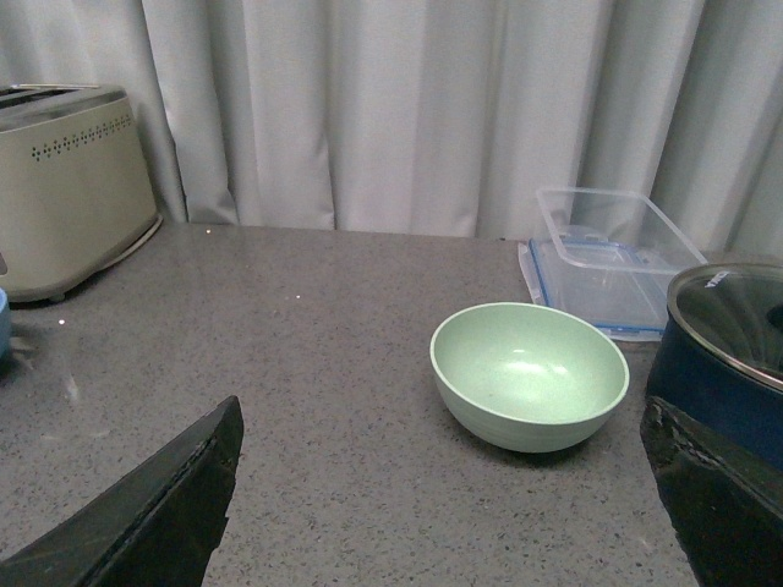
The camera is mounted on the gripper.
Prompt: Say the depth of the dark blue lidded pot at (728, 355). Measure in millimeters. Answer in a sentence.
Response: The dark blue lidded pot at (728, 355) is at a depth of 289 millimeters.

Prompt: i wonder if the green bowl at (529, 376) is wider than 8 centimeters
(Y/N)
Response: Y.

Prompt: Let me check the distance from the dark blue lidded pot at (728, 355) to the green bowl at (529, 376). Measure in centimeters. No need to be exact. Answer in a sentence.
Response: From the dark blue lidded pot at (728, 355) to the green bowl at (529, 376) it is 14 centimeters.

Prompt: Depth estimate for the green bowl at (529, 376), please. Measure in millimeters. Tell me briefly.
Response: The depth of the green bowl at (529, 376) is 397 millimeters.

